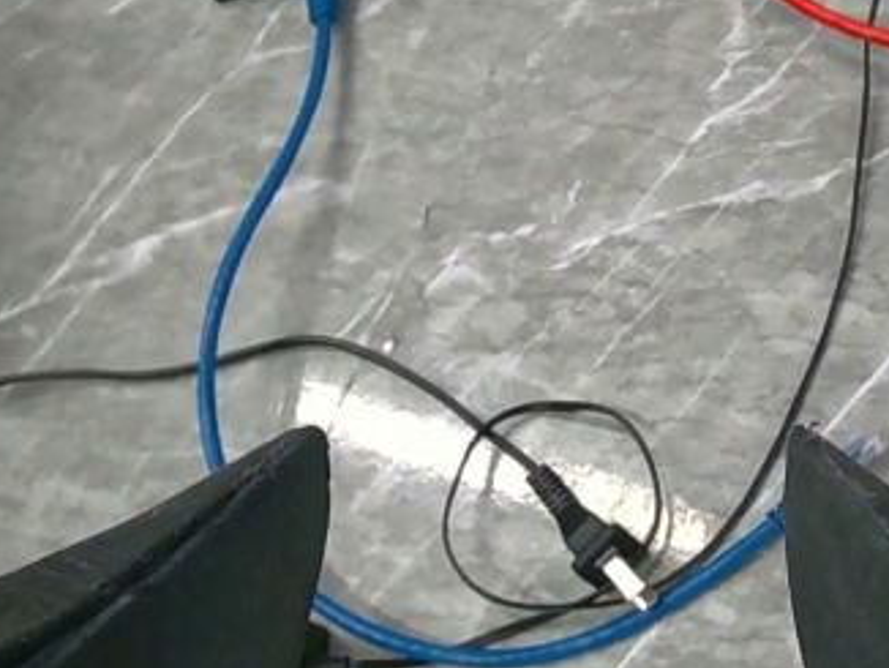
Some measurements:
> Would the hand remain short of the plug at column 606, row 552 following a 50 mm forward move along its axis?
yes
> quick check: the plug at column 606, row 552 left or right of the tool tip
right
